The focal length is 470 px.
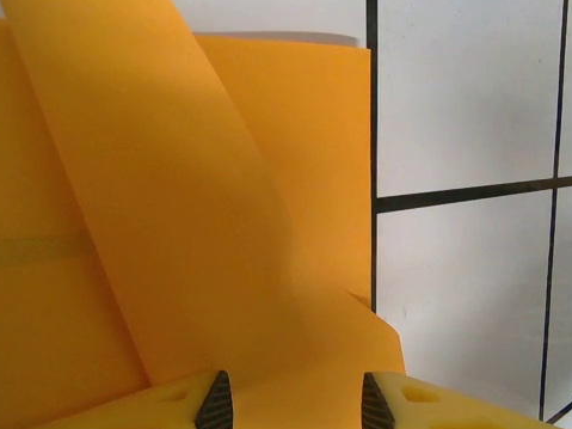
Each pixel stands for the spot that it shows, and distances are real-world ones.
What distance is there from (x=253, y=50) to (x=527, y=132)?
0.112m

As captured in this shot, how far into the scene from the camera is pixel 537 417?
187mm

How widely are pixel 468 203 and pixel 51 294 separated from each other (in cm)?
11.6

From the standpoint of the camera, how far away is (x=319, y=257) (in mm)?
104

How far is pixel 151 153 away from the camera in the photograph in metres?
0.080

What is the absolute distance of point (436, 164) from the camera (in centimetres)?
13.1

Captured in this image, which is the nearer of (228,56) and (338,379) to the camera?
(228,56)

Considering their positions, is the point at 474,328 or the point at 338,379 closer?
the point at 338,379

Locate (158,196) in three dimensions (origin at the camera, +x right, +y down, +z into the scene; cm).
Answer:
(-2.2, -0.3, 8.0)

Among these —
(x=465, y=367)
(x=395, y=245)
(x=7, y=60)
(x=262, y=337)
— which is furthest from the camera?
(x=465, y=367)

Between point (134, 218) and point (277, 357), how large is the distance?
4.2 cm

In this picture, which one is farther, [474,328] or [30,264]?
[474,328]

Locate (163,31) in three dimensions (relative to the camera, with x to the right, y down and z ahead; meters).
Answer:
(-0.020, -0.030, 0.078)

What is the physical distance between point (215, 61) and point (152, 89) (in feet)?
0.047

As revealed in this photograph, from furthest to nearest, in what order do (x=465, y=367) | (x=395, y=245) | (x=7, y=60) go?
(x=465, y=367), (x=395, y=245), (x=7, y=60)

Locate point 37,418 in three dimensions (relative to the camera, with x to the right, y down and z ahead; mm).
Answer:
(-40, 33, 75)

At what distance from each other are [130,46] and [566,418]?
230 mm

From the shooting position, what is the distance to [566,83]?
174 mm

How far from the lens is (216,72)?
0.087 meters

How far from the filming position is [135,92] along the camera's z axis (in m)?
0.077

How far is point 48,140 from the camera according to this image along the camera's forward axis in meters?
0.072

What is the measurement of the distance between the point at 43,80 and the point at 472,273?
0.128m

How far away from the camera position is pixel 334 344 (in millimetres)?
107
